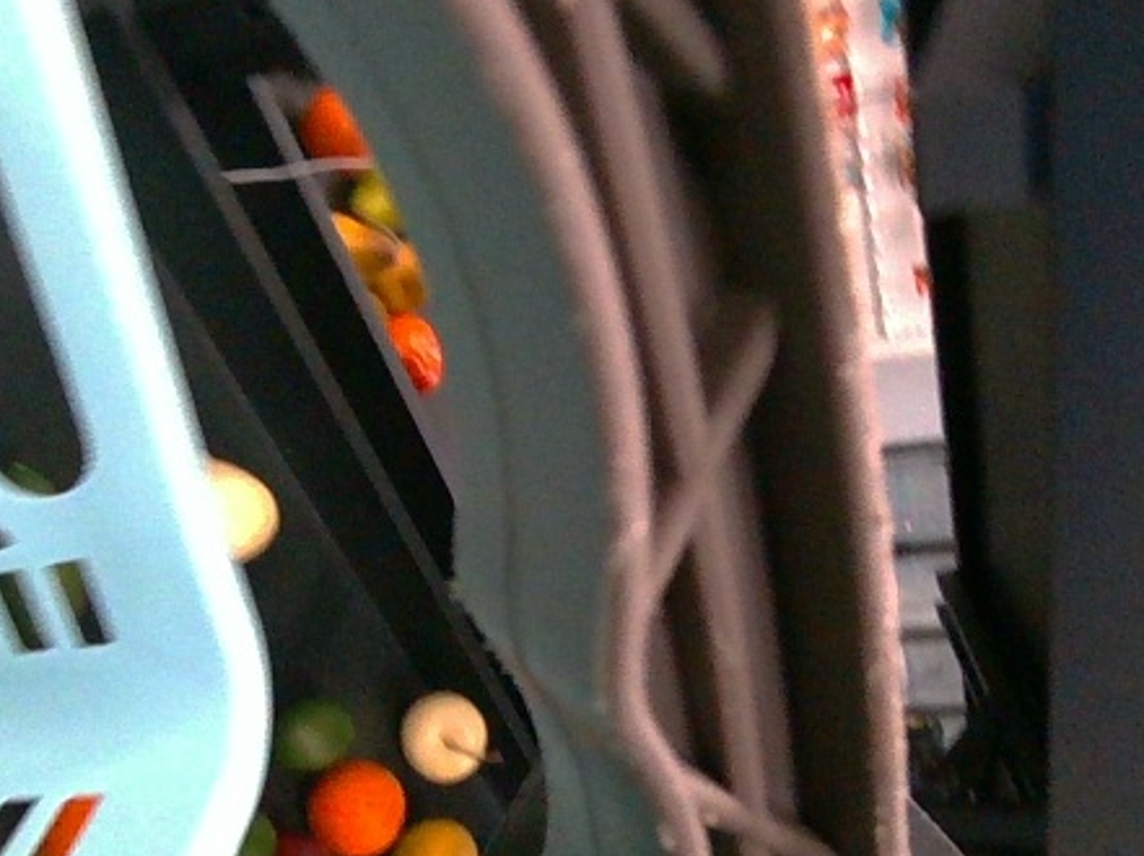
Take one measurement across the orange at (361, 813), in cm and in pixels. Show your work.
True span ≈ 8.4 cm
Edge pixels: (324, 775), (393, 845)
Apparent span = √((393 - 324)² + (845 - 775)²) = 98 px
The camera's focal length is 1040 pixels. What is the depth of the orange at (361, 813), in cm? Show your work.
Depth = focal length × true span / apparent span = 1040 × 8.4 / 98 = 89.1 cm
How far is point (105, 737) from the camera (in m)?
0.248
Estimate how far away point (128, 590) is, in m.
0.246
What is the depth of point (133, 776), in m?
0.241
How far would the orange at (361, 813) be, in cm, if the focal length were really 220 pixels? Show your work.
Depth = focal length × true span / apparent span = 220 × 8.4 / 98 = 18.9 cm
